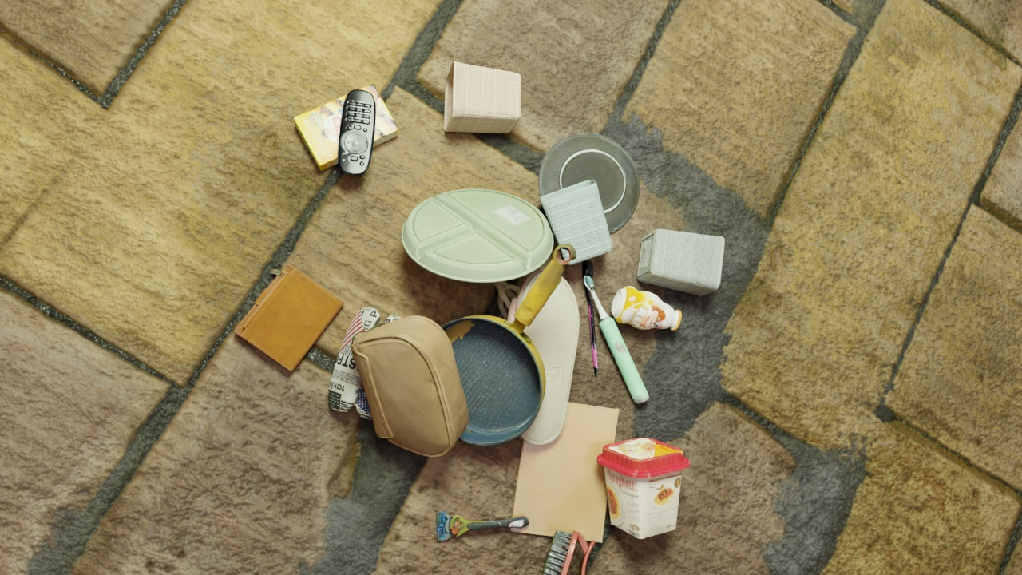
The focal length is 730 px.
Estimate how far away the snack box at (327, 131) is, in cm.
115.6
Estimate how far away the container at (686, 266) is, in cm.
119.9
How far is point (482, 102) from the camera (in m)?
1.129
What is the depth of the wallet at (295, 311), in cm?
110.0
